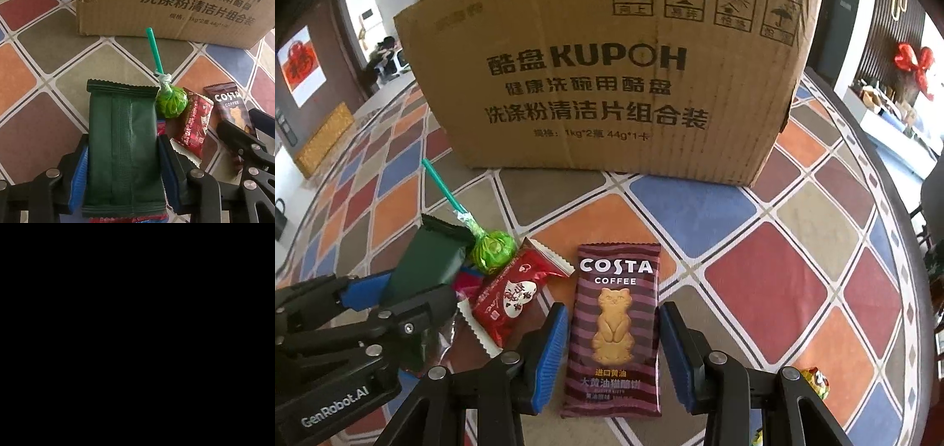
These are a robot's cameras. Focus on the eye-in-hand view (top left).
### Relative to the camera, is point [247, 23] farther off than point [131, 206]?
yes

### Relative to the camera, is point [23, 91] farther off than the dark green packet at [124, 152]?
yes

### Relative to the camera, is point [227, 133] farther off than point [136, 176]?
yes

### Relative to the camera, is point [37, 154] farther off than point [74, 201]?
yes

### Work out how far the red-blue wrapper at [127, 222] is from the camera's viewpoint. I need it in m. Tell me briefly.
The camera is separated from the red-blue wrapper at [127, 222] by 0.105 m.

